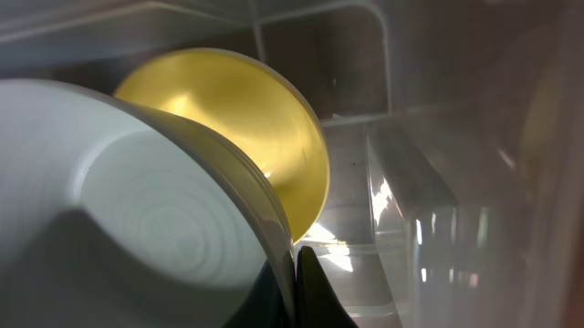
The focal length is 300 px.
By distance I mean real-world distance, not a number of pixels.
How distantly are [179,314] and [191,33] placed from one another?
162mm

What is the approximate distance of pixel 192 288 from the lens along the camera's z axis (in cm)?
14.0

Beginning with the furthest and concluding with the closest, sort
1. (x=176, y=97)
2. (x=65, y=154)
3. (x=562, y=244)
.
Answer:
(x=562, y=244), (x=176, y=97), (x=65, y=154)

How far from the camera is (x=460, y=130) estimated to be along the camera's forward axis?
187mm

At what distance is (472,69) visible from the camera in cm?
17.2

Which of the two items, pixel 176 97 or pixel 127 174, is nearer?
pixel 127 174

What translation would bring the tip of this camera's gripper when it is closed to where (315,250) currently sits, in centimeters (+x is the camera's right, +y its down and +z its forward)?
(2.1, 3.6, 14.6)

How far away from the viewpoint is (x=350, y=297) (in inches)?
10.08

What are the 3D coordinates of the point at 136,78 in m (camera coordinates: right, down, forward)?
(-0.073, -0.040, 0.141)

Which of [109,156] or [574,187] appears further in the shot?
[574,187]

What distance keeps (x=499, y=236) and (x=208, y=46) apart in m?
0.24

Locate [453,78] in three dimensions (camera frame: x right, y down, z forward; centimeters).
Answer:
(9.8, -5.0, 17.5)

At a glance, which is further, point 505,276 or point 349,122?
point 505,276

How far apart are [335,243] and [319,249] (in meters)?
0.01

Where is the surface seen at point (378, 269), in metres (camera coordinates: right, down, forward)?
(0.072, 0.087, 0.240)

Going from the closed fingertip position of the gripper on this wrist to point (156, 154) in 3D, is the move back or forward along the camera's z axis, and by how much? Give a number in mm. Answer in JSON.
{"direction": "forward", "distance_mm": 28}

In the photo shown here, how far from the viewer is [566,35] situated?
0.16 meters

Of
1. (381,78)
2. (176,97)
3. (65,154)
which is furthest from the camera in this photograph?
(381,78)

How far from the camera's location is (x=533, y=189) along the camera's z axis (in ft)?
0.64

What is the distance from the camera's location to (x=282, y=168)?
172mm

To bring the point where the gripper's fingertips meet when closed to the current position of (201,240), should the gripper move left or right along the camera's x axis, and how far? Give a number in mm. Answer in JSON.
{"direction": "left", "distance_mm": 39}

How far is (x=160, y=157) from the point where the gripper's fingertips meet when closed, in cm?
7.1

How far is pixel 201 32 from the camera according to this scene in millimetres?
186

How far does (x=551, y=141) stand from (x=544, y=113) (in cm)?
2.0

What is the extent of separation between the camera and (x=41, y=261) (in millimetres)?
132

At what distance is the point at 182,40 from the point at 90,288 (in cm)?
14.9

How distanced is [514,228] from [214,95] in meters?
0.22
